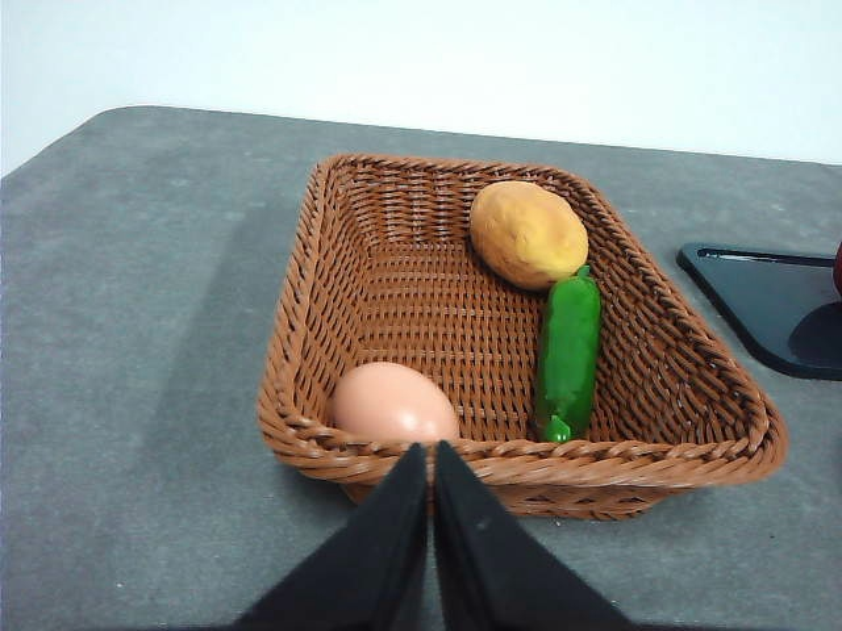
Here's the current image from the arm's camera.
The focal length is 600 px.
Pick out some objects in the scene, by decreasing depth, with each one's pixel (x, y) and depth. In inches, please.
black tray: [786, 308], 16.7 in
brown wicker basket: [382, 264], 16.2 in
green cucumber: [570, 333], 12.1 in
pink egg-shaped object: [375, 400], 9.4 in

